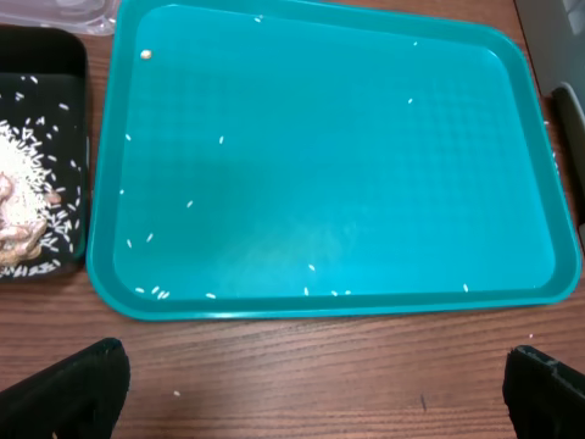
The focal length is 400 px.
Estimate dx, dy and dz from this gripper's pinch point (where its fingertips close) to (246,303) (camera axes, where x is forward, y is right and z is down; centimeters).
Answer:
(19.7, -3.8, 2.7)

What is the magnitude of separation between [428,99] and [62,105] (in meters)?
0.325

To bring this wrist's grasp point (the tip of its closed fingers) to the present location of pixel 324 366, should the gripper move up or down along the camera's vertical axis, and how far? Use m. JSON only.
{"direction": "down", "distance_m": 0.075}

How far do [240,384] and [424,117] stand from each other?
29.0cm

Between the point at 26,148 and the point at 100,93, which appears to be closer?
the point at 26,148

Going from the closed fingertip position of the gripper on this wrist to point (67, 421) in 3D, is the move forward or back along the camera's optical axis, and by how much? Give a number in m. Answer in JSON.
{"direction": "back", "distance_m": 0.018}

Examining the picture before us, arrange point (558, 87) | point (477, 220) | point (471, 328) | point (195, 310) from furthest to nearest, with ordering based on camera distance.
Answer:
point (558, 87) → point (477, 220) → point (471, 328) → point (195, 310)

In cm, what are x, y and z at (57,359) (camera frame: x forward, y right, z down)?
(26.7, -15.3, 9.2)

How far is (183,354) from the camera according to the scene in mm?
281

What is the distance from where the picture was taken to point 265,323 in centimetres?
29.6

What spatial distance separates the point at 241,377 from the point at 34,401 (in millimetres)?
229

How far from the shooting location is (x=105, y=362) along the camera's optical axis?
88 millimetres

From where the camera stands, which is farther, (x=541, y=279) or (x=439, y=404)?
(x=541, y=279)

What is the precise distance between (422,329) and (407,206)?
0.106 meters

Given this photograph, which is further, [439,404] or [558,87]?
[558,87]

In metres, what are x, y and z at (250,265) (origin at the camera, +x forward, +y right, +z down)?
(0.305, -0.031, 0.035)

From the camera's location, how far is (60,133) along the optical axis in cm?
31.3

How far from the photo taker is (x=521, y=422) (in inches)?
3.35

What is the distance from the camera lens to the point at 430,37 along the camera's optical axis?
1.363 ft

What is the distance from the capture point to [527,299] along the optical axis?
12.65 inches

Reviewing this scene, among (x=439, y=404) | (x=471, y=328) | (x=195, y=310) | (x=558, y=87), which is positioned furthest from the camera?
(x=558, y=87)

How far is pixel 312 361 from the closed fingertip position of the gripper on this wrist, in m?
0.211

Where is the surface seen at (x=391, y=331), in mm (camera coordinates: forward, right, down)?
(310, 79, 89)

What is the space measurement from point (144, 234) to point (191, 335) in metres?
0.082

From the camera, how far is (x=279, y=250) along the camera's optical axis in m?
0.313

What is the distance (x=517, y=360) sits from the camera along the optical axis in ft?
0.286

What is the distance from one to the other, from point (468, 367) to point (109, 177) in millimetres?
317
